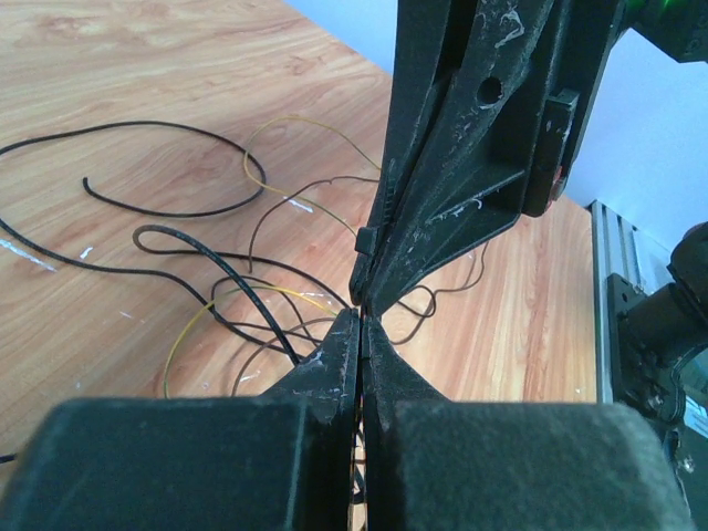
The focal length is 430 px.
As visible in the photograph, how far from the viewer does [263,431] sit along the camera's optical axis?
33mm

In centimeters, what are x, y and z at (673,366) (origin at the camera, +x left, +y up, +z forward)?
(-30.3, -9.4, 41.4)

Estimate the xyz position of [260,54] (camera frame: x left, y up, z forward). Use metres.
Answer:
(0.116, 0.247, 0.494)

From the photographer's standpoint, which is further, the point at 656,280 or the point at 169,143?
the point at 656,280

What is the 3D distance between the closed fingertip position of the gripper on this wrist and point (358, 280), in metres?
0.01

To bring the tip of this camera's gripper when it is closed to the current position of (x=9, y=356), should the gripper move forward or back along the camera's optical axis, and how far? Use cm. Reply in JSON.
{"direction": "forward", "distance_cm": 4.3}

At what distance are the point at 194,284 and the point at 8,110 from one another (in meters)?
0.18

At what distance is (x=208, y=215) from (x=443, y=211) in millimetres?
201

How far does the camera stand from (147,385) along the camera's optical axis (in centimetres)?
21.1

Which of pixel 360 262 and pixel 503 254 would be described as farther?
pixel 503 254

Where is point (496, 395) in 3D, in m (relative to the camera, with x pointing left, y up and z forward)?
(-0.098, -0.091, 0.310)

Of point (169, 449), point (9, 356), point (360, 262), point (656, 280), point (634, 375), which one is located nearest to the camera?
point (169, 449)

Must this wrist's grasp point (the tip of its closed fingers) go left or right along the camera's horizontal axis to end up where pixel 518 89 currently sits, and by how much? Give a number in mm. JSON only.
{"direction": "right", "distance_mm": 54}

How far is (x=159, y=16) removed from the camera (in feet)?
1.47

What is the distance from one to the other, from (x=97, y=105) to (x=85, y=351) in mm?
210

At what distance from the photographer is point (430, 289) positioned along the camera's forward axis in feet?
1.17

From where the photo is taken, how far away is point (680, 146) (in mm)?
608

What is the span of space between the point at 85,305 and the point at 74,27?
0.29 metres

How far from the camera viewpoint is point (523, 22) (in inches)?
4.73

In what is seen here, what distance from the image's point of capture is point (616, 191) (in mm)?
673

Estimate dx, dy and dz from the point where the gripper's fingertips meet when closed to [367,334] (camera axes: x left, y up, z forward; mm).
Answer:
(-3, 0, -29)

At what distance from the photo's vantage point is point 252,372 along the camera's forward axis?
24.0cm

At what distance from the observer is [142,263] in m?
0.25

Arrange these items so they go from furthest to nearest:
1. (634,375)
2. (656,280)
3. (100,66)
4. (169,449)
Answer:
(656,280) → (634,375) → (100,66) → (169,449)

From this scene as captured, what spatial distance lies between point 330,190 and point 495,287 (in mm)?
174

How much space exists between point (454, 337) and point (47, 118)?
328 millimetres
